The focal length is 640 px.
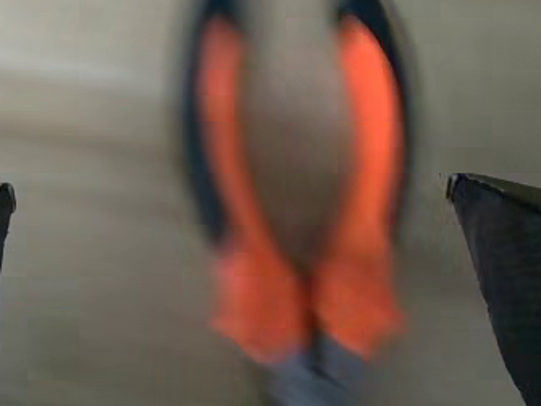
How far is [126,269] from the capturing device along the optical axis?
0.152 meters

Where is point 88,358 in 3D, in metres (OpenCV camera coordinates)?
(-0.042, 0.036, 0.147)

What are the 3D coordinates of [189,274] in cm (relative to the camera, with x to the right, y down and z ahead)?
(-2.0, 1.7, 15.5)

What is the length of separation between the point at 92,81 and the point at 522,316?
0.368 feet

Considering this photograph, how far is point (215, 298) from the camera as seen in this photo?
0.156m

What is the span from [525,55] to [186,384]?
0.128 m

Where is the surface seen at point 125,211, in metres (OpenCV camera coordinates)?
(-0.036, 0.002, 0.155)

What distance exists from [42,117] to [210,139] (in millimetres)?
43

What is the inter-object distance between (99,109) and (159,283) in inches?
1.83

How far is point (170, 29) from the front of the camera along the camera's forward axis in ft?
0.537

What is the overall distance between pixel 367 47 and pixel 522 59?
0.149 feet

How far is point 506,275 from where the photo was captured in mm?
96

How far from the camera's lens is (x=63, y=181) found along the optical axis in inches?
6.00

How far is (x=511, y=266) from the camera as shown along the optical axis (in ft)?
0.311

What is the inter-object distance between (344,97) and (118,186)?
64 millimetres

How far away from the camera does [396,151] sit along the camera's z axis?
0.169 metres

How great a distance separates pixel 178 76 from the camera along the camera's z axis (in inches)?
6.38

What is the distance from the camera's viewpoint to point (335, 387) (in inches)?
6.09
